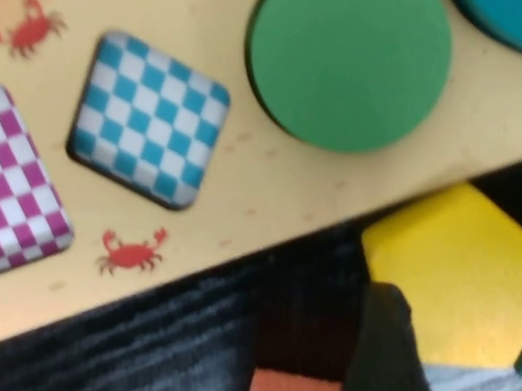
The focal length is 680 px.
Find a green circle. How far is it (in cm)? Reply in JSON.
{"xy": [350, 36], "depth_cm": 12.7}
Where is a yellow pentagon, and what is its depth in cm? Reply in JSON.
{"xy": [477, 278], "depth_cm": 13.6}
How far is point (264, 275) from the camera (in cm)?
14.4
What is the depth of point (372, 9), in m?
0.127
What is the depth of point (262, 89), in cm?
12.8
